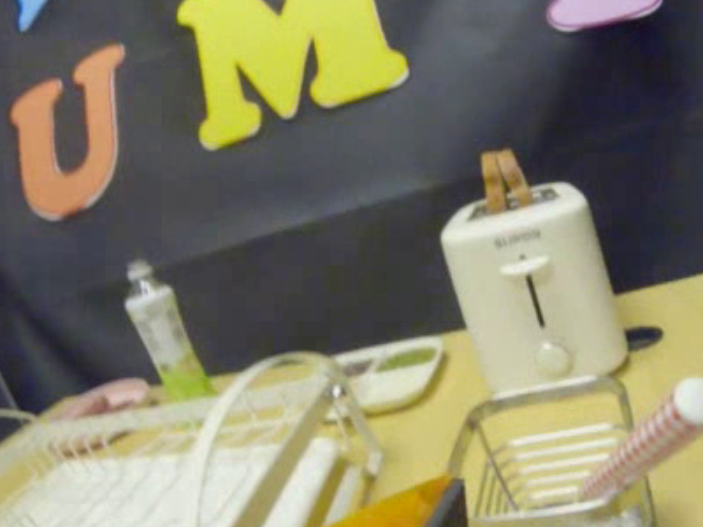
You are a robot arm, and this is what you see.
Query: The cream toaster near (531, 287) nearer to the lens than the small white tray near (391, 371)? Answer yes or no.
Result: Yes
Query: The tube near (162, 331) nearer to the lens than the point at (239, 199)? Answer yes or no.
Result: Yes
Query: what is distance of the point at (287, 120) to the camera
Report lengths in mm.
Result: About 785 mm.
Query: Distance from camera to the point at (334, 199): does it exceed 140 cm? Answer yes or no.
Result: No
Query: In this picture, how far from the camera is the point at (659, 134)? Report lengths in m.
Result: The camera is 0.630 m from the point at (659, 134).
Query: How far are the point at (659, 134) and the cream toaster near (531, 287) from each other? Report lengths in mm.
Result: About 409 mm.
